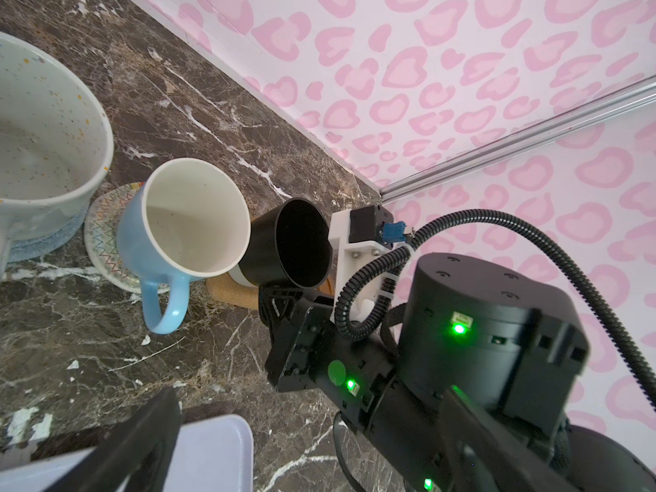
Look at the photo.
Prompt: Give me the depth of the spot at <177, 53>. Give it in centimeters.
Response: Roughly 33.3 centimeters

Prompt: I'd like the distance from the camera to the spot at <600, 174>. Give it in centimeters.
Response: Roughly 54.1 centimeters

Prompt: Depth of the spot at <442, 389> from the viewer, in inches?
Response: Roughly 5.2 inches

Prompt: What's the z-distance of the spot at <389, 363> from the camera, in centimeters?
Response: Roughly 17.5 centimeters

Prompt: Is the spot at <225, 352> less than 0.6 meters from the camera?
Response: Yes

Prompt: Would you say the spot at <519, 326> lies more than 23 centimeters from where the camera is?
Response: No

